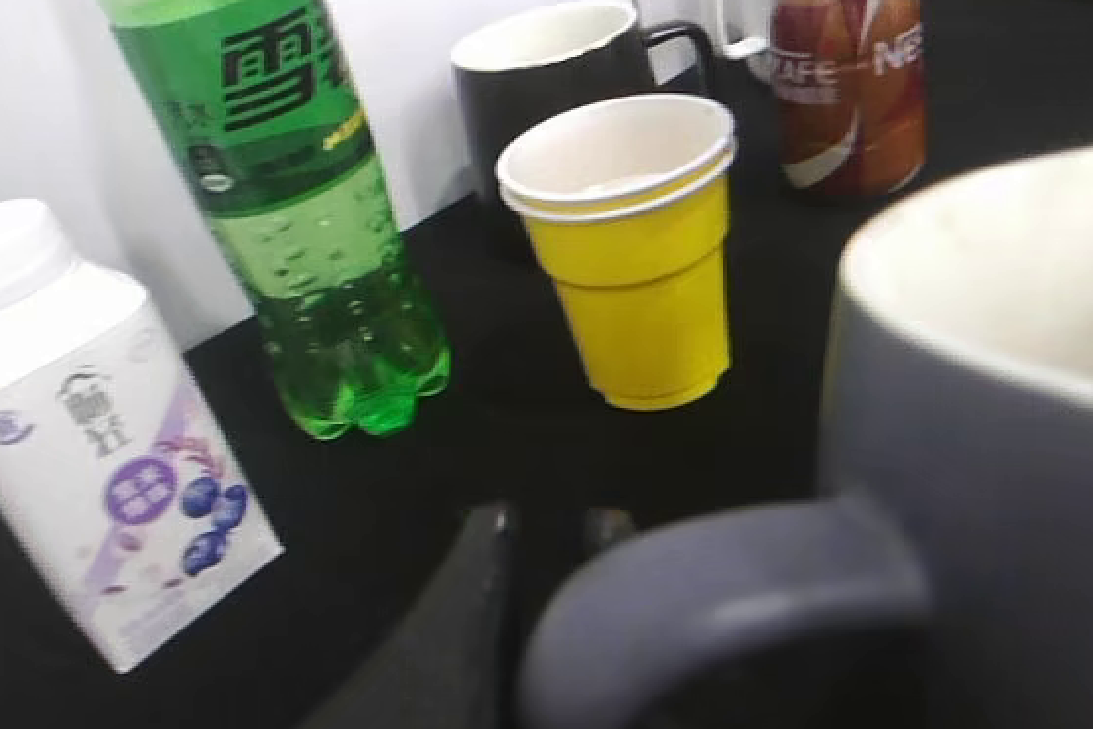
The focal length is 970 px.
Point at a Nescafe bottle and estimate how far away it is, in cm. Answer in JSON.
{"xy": [851, 58], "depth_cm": 37.1}
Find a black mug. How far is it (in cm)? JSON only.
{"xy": [556, 77], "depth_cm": 37.4}
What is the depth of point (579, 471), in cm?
28.4
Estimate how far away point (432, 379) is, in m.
0.330
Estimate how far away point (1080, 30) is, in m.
0.477
